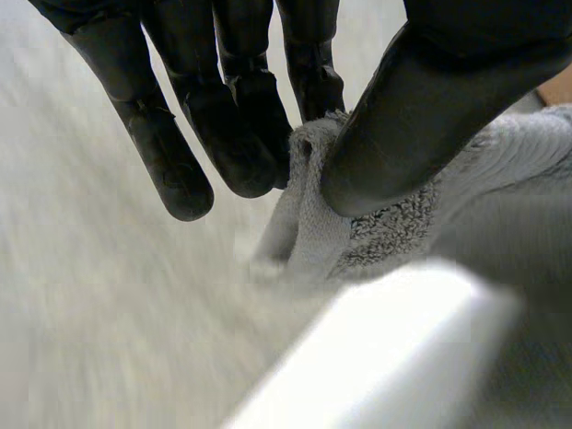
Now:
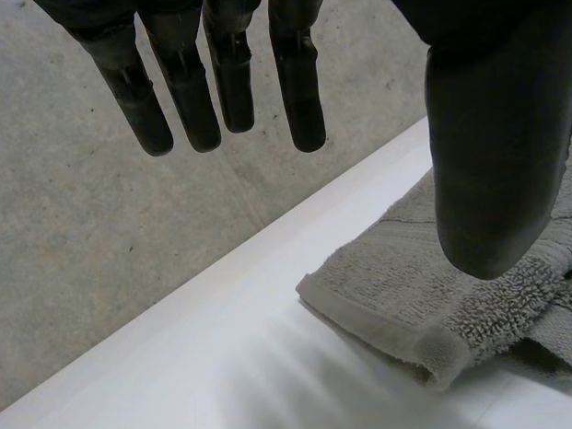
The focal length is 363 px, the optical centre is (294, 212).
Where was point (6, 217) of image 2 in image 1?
out of view
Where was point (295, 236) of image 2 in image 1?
[309, 342]
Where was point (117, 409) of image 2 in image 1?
out of view
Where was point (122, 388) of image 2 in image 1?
out of view
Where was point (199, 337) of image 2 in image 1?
out of view
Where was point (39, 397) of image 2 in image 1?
out of view
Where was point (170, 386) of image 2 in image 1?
out of view
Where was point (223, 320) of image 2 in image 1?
out of view
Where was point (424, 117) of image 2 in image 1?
hidden
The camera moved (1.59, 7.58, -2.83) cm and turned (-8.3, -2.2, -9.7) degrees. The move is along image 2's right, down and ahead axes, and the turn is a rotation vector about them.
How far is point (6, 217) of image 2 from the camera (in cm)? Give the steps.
In image 1: out of view, so can't triangulate
Depth ≈ 52.7 cm
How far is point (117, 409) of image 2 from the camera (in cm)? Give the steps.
In image 1: out of view, so can't triangulate
Depth ≈ 37.5 cm
